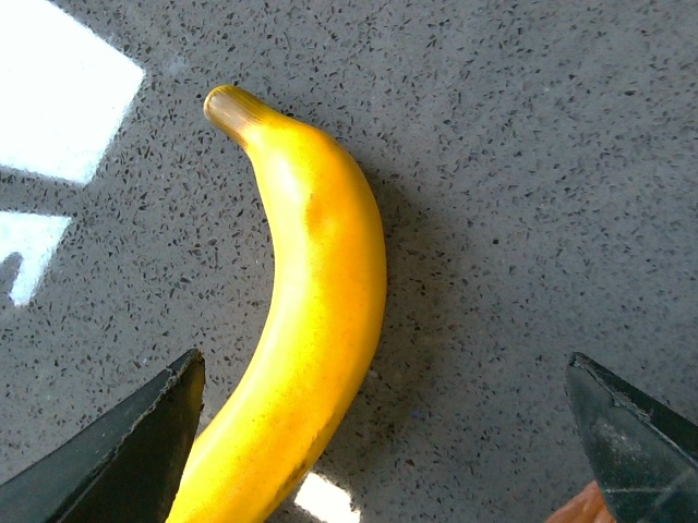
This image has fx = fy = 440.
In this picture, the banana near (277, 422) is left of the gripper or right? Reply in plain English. Horizontally, the banana near (277, 422) is offset from the gripper to the left.
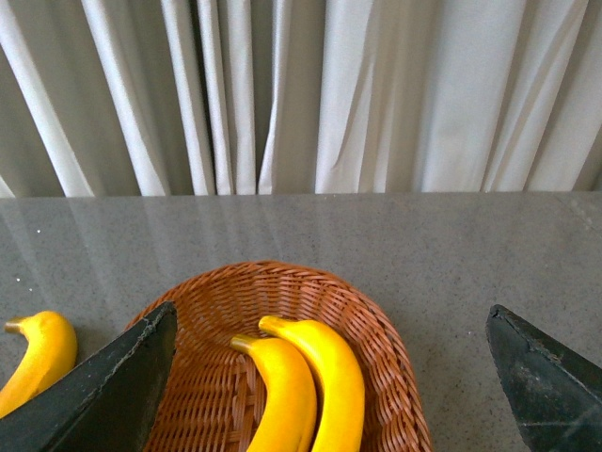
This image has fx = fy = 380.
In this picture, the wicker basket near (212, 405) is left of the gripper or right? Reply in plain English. Horizontally, the wicker basket near (212, 405) is offset from the gripper to the left.
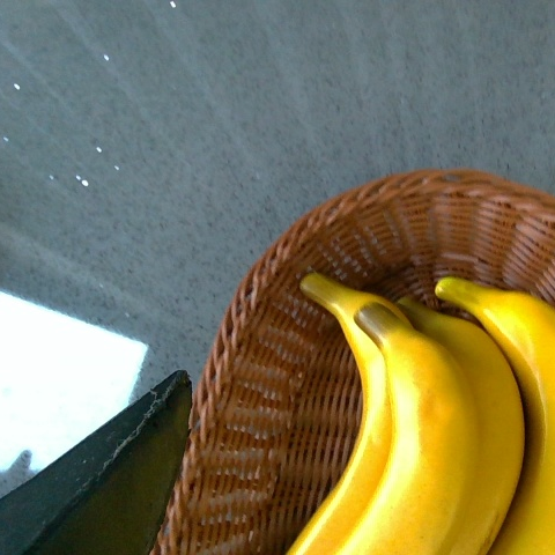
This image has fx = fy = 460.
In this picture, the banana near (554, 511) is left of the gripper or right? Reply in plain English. Horizontally, the banana near (554, 511) is offset from the gripper to the right.
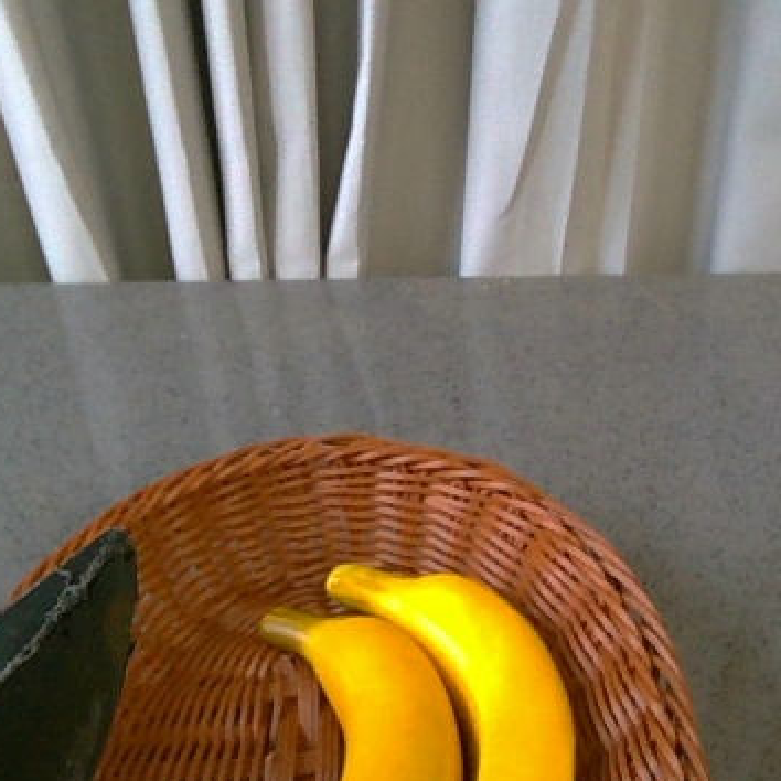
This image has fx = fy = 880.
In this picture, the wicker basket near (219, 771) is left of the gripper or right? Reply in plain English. Horizontally, the wicker basket near (219, 771) is offset from the gripper to the left.
